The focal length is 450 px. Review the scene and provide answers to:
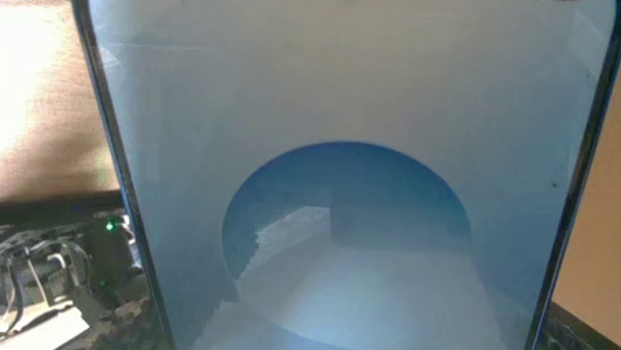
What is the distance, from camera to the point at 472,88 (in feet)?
0.20

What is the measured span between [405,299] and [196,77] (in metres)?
0.05

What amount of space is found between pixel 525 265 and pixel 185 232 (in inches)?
2.28

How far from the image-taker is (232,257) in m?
0.08

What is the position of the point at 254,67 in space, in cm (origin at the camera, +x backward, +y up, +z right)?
(-6.3, 1.5, -0.8)

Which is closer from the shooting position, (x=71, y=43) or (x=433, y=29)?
(x=433, y=29)

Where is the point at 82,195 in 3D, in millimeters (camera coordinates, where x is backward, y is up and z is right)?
(-504, -22, -242)

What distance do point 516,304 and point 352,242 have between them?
0.03m

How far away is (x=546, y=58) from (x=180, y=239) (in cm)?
6.3

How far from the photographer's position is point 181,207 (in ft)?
0.25

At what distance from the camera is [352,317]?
0.268 ft

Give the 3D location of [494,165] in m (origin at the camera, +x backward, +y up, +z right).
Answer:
(-0.065, 0.001, 0.028)

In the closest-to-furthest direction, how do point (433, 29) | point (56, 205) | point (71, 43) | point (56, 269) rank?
point (433, 29) < point (71, 43) < point (56, 205) < point (56, 269)

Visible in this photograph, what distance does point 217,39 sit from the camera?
2.44 inches

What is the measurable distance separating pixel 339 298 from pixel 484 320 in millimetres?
27

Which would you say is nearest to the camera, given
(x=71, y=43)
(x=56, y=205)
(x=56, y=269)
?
(x=71, y=43)

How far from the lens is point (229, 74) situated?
64 mm

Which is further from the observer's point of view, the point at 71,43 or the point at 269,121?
the point at 71,43

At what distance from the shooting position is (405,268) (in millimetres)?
76

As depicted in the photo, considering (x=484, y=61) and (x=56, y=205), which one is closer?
(x=484, y=61)

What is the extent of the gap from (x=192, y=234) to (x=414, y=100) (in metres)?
0.04

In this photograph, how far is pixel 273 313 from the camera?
0.08 m

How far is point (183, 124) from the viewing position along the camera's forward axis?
0.07 metres
